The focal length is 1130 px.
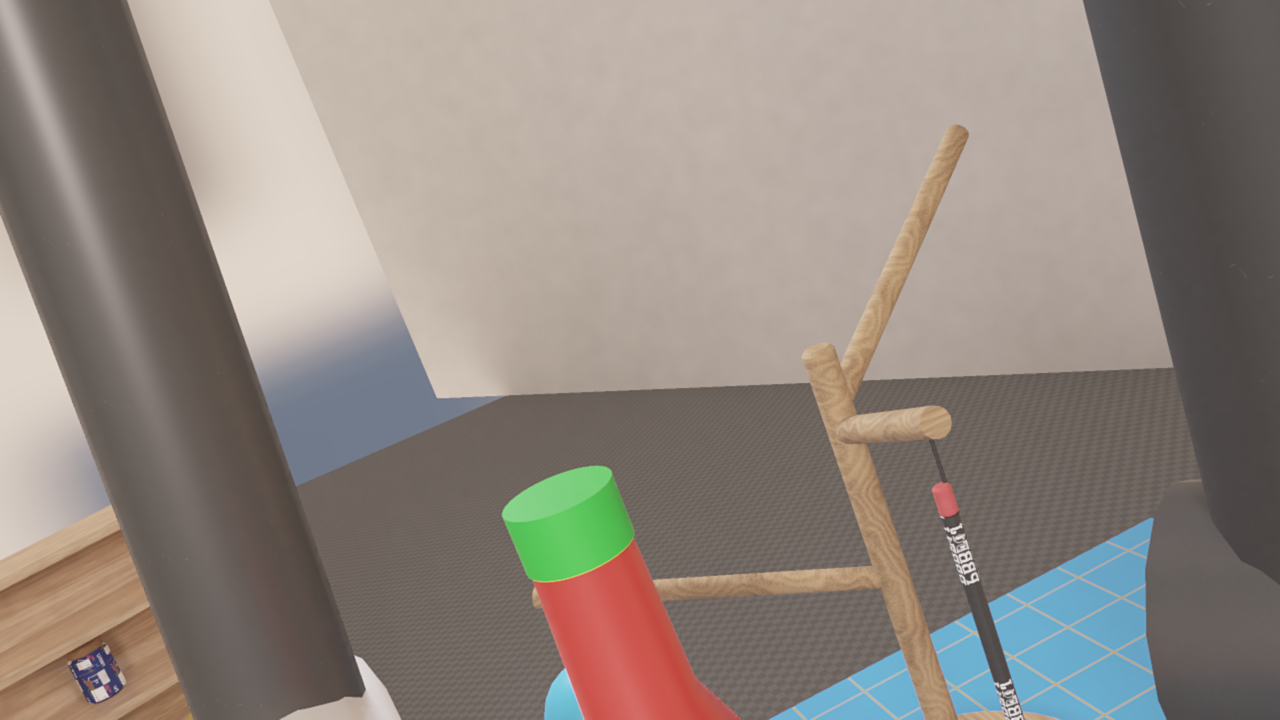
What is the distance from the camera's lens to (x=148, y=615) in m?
2.032

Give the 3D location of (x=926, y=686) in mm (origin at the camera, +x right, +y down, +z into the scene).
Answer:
(134, 152, 529)

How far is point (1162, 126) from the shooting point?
283mm

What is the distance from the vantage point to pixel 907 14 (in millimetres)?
2851

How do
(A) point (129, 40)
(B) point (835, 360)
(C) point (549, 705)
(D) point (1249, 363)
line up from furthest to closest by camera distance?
(C) point (549, 705) > (B) point (835, 360) > (A) point (129, 40) > (D) point (1249, 363)

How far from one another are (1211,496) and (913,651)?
0.227m

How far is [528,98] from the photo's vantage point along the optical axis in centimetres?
405.7

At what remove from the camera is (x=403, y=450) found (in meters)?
4.741

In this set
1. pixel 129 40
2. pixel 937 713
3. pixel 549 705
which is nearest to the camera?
pixel 129 40

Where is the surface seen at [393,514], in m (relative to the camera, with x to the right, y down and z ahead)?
(-0.849, 0.532, 3.907)

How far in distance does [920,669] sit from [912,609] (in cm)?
3.1

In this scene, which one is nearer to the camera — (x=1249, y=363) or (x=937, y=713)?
(x=1249, y=363)

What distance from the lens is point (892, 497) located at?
260.9 centimetres

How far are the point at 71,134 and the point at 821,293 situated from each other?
3181mm

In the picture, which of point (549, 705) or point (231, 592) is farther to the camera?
point (549, 705)

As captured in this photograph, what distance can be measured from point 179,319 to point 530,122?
3834 millimetres

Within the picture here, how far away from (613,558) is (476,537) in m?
3.163

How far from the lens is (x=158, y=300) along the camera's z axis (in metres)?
0.370

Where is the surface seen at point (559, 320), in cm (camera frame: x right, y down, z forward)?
(-31.9, -15.7, 449.9)

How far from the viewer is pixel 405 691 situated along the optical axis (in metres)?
2.554

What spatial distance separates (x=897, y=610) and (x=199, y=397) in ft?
1.043

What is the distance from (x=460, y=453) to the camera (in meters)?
4.364

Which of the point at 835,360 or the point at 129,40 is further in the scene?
the point at 835,360
